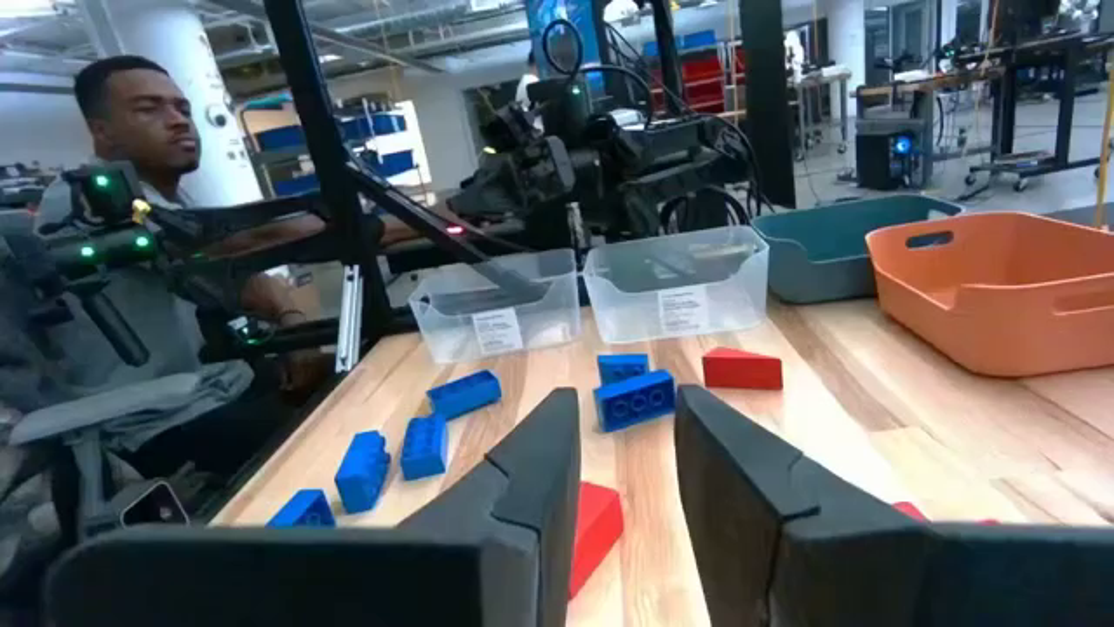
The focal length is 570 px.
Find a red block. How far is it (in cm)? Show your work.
Pixel: (737, 368)
Endpoints: (703, 366), (780, 370)
Size in the image = √((780 - 703)² + (370 - 366)²) = 77 px
Real size ≈ 6.2 cm
Depth = focal length · real size / size in the image = 570 · 6.2 / 77 = 45.9 cm
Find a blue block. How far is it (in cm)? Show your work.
Pixel: (366, 464)
Endpoints: (347, 510), (378, 432)
Size in the image = √((378 - 347)² + (510 - 432)²) = 84 px
Real size ≈ 6.5 cm
Depth = focal length · real size / size in the image = 570 · 6.5 / 84 = 44.1 cm
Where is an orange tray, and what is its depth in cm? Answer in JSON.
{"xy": [1031, 258], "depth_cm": 52.6}
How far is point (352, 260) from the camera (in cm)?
75.9
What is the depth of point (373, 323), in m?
0.785
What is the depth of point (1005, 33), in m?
3.796
